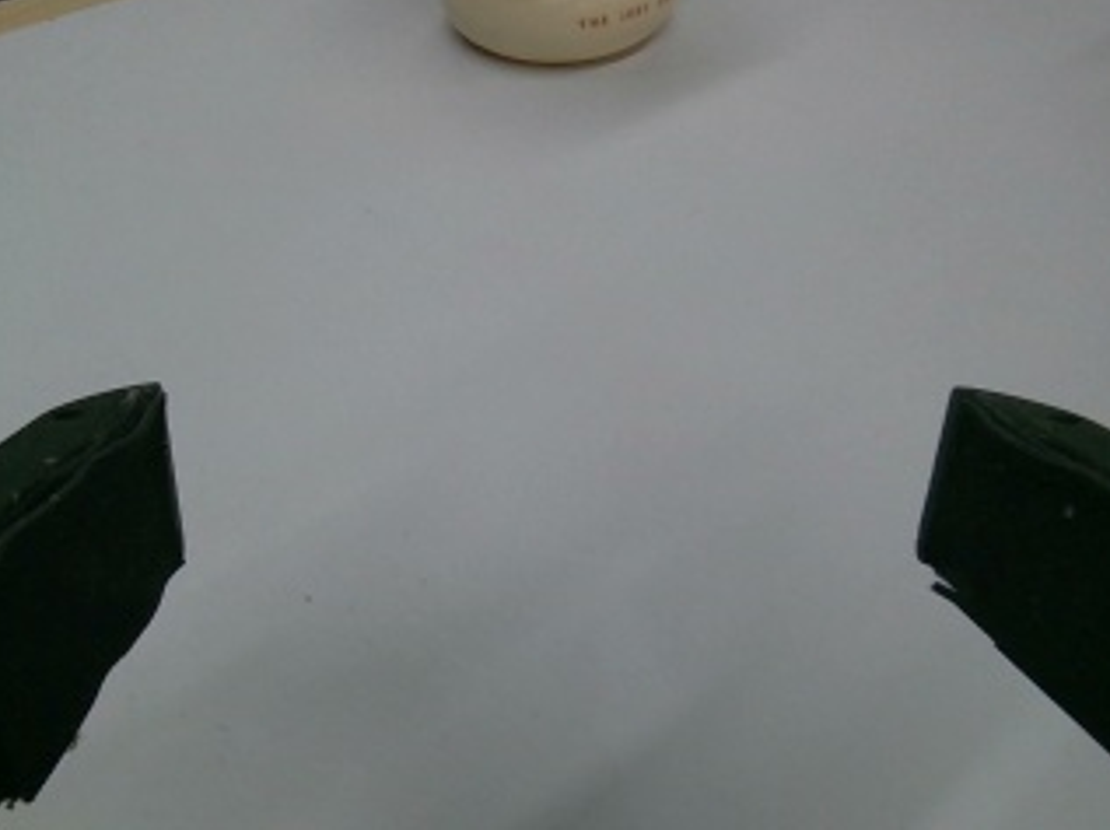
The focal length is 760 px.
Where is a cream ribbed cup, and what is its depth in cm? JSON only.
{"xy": [540, 26], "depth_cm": 29.9}
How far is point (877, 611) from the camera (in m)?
0.17
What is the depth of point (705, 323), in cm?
22.5
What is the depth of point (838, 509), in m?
0.18
